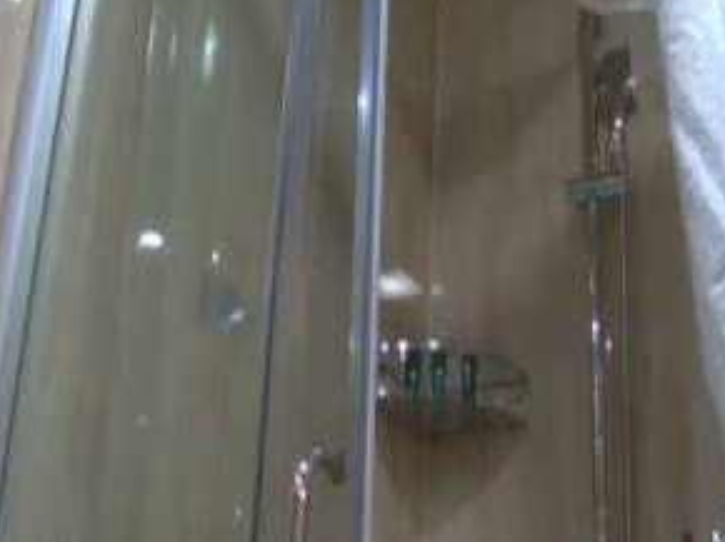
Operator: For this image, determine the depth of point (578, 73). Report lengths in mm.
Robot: ~1609 mm.
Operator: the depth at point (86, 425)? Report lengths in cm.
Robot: ~83.9 cm.
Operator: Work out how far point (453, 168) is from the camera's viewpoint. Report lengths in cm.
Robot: ~175.0 cm.
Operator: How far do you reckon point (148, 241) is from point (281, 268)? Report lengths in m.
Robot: ~0.267 m.
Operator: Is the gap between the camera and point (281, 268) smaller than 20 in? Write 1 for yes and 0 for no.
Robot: 0
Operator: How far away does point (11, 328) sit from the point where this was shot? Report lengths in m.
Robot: ~0.920 m.
